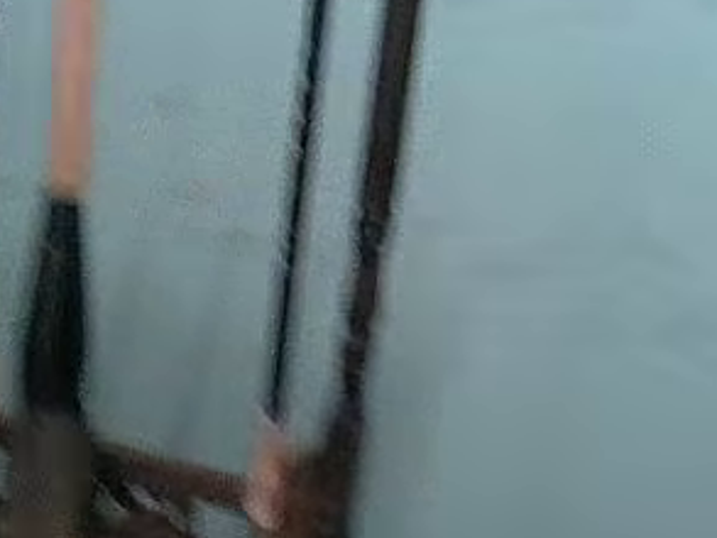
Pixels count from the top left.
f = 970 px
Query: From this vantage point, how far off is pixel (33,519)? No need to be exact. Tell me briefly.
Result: About 0.32 m.
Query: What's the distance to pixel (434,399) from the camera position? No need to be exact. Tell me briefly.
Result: 0.44 m from the camera.
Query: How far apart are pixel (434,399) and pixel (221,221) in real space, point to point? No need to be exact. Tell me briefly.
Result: approx 0.13 m
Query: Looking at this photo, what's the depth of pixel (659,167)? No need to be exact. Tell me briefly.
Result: About 0.41 m.
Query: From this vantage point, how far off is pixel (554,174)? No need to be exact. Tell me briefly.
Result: Around 0.41 m.
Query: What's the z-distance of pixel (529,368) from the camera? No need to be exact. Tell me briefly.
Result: 0.43 m, roughly.
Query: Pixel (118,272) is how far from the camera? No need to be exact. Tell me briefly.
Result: Around 0.47 m.
